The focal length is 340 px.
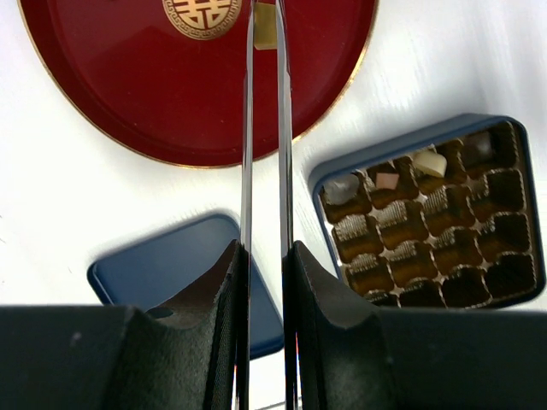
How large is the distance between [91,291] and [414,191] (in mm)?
373

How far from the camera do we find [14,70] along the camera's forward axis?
0.32 m

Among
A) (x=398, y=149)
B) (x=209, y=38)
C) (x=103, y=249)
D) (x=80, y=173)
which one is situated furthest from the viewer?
(x=103, y=249)

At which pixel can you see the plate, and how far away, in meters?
(128, 86), 0.320 meters

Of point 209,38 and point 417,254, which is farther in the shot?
point 417,254

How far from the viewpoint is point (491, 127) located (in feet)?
0.97

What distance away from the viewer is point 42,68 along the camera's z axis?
1.048 feet

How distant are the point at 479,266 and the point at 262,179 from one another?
22.4 cm

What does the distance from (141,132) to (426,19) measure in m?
0.29

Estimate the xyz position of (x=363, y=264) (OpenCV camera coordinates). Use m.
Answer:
(0.097, 0.063, 0.366)

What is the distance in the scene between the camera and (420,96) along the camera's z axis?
317mm

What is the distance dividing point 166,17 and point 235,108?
0.326 ft

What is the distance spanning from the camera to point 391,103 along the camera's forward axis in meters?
0.32

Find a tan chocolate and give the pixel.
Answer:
(265,28)

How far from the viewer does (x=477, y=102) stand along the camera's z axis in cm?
31.7

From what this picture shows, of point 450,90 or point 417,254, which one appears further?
point 417,254

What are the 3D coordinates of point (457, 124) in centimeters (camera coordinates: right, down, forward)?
(16.0, -7.2, 29.0)

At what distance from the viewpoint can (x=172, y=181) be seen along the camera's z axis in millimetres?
351

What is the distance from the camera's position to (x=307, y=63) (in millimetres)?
307
